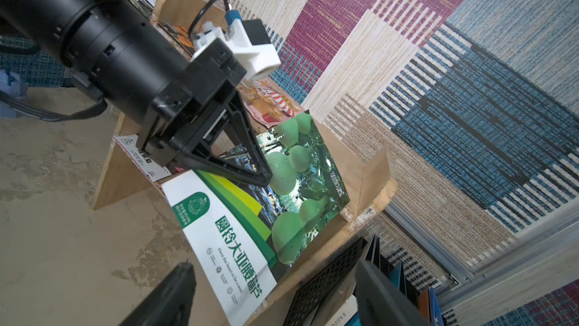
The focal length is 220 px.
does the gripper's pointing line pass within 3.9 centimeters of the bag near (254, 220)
Nope.
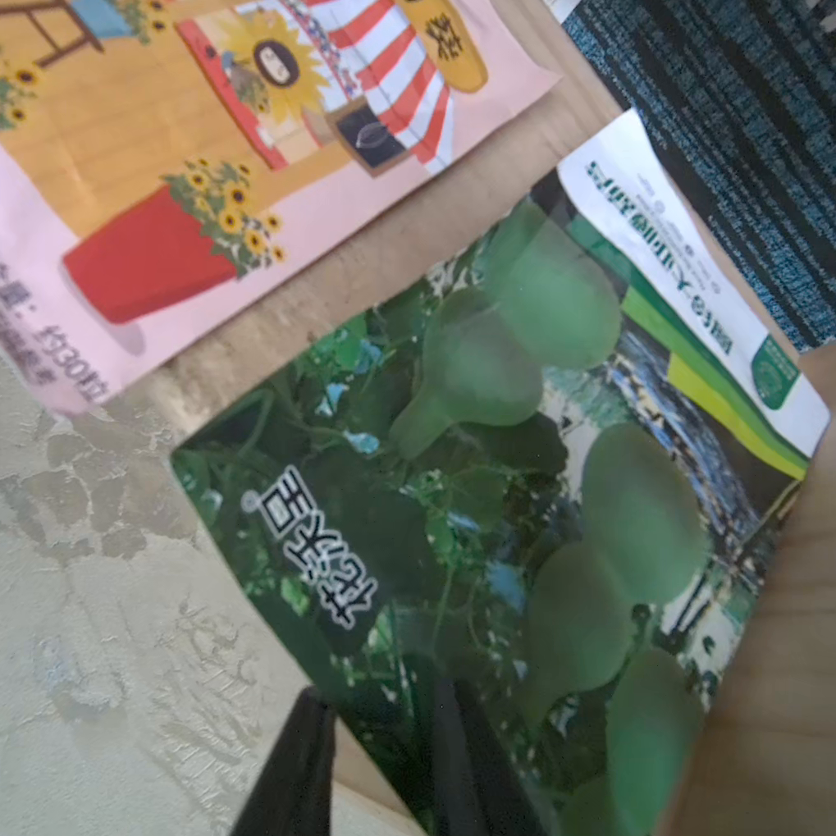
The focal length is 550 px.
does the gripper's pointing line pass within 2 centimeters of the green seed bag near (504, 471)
Nope.
